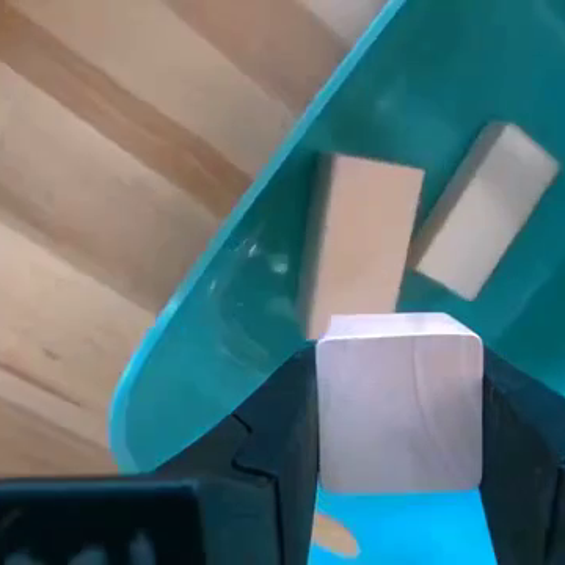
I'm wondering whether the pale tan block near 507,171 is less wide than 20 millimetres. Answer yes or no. no
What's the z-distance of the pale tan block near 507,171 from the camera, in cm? approximately 18.5 centimetres
